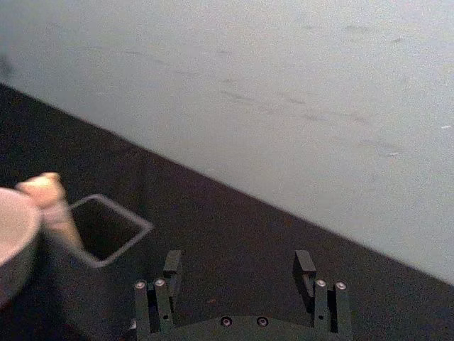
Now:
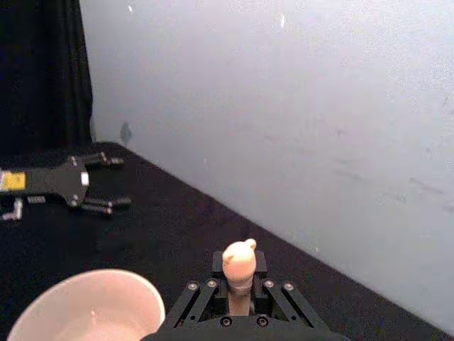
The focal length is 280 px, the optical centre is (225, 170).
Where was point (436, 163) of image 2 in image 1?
[298, 76]
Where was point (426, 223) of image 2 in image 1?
[292, 132]
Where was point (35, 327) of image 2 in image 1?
out of view
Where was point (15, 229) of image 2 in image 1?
out of view
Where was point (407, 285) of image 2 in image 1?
[281, 188]
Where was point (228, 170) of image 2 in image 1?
[124, 101]
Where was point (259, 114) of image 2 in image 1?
[148, 36]
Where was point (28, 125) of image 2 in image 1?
out of view
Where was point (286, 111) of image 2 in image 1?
[174, 33]
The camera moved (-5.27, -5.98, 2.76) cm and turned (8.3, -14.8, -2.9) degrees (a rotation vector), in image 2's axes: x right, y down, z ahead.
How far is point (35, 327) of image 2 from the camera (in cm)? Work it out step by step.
Match in image 1: out of view, so can't triangulate
Depth by eye ≈ 26.3 cm
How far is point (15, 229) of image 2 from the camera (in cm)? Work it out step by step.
Match in image 1: out of view, so can't triangulate
Depth by eye ≈ 46.5 cm
